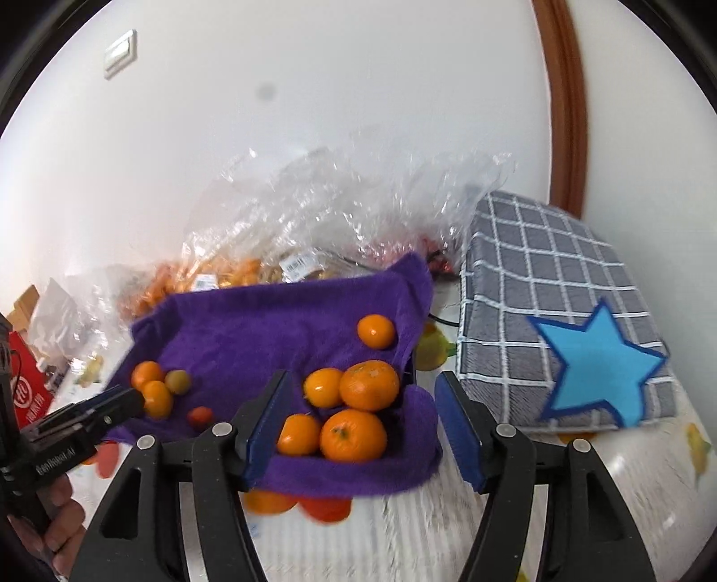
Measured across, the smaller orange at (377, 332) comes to 3.2 cm.
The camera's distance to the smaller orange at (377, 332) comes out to 24.8 cm.
